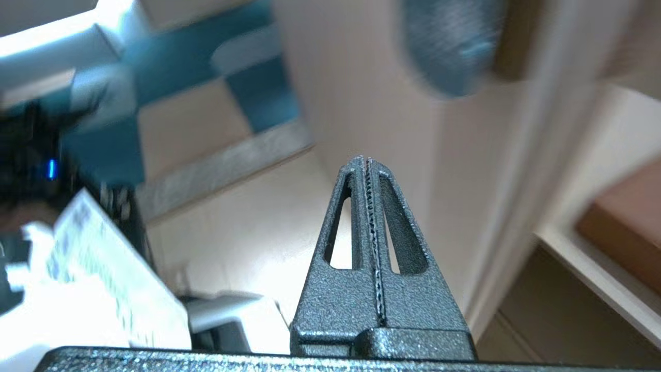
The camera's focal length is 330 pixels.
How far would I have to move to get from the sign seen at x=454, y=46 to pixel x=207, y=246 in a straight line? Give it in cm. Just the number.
122.5
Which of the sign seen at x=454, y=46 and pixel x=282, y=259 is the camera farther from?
pixel x=282, y=259
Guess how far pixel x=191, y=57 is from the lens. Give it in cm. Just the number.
235.4
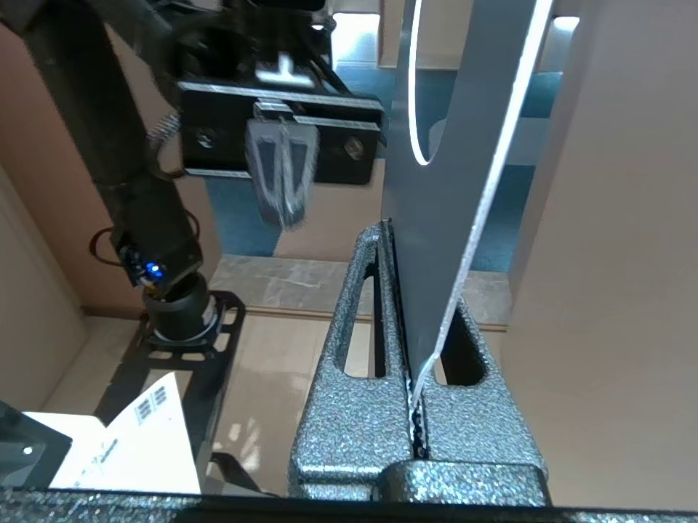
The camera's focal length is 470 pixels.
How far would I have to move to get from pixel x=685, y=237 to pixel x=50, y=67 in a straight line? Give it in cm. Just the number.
57.8
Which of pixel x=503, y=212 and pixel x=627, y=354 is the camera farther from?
pixel x=503, y=212
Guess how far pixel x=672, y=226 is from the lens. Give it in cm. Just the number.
45.6
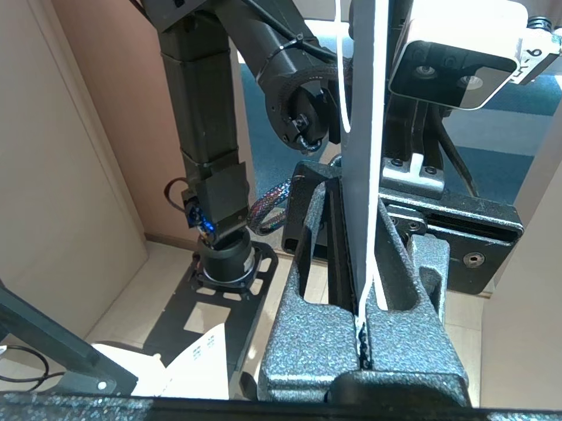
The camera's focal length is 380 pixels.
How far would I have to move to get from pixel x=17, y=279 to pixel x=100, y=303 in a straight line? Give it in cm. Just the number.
27.6
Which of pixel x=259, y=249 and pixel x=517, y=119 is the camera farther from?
pixel x=517, y=119
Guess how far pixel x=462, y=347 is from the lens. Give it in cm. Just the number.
109.7
